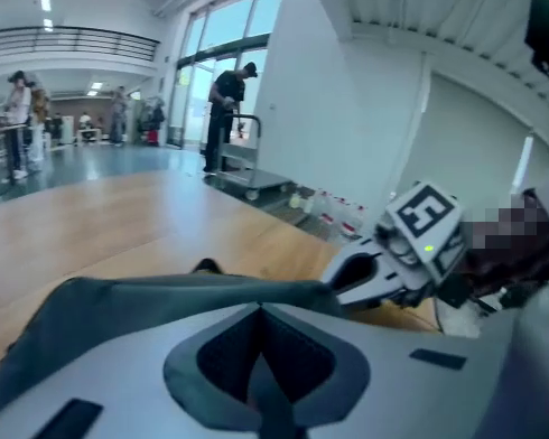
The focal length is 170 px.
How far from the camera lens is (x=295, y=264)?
0.319 m

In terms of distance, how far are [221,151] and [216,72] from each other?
124.09 inches

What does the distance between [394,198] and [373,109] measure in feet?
3.933

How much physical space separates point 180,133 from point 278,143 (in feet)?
10.785

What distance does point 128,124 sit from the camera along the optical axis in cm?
363.8

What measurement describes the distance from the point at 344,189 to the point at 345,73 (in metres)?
1.660

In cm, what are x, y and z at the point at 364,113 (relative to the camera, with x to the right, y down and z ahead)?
(121.2, -138.6, 189.8)

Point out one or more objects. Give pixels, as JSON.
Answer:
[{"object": "grey fabric", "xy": [124, 299]}]

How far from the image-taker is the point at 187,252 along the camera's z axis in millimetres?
272

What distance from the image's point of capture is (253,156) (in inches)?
64.60

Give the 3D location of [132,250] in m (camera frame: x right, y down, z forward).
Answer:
(-0.245, 0.055, 0.233)

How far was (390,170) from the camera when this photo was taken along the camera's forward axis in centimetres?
193.9

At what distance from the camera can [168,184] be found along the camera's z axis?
51.2 cm

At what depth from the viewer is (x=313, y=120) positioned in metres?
2.257

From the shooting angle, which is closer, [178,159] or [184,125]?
[178,159]

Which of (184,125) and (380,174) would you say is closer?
(380,174)

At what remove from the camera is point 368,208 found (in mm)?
2202

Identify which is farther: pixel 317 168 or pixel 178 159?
pixel 178 159
